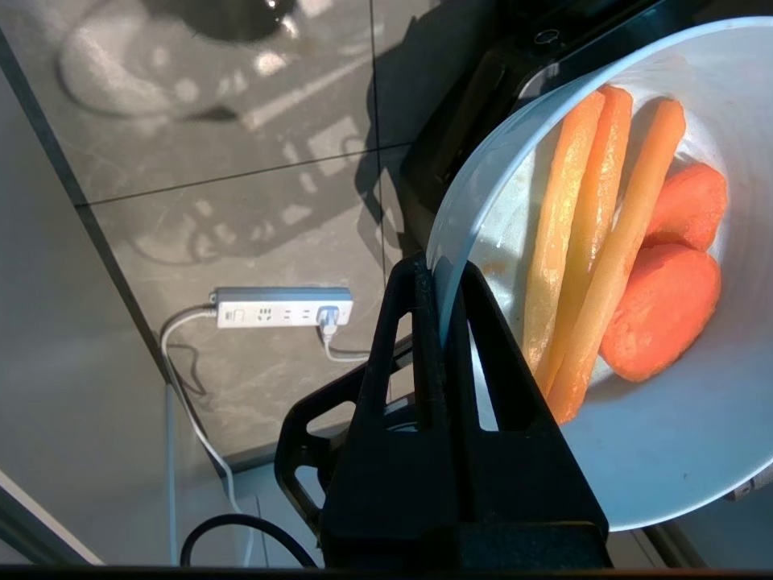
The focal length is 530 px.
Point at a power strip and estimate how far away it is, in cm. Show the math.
Location: (250, 307)
Edge pixels: (216, 308), (351, 308)
Size in the image = 351 - 216 = 135 px
Physical size ~ 21.4 cm
Distance = focal length * physical size / size in the image = 530 * 21.4 / 135 = 84.0 cm
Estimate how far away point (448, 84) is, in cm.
68.2
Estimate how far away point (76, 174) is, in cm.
61.5
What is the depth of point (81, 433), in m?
0.431
